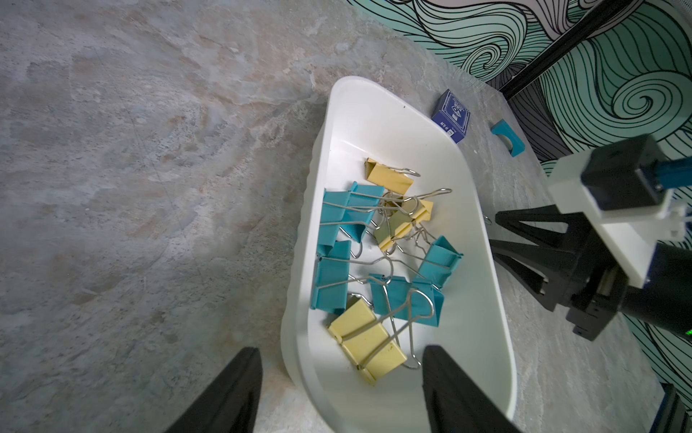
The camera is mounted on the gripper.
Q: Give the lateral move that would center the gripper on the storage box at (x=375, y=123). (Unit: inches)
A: Compared with the fingertips, the storage box at (x=375, y=123) sits off to the side by 1.4 in to the right.
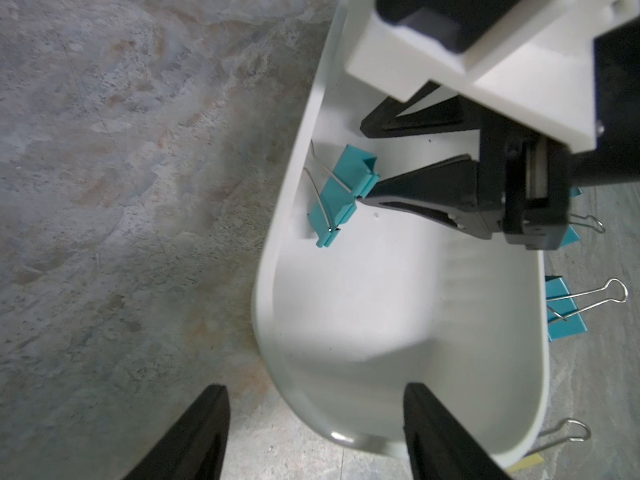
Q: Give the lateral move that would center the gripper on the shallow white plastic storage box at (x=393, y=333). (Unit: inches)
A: Compared with the fingertips, the shallow white plastic storage box at (x=393, y=333) sits off to the side by 2.1 in to the right.
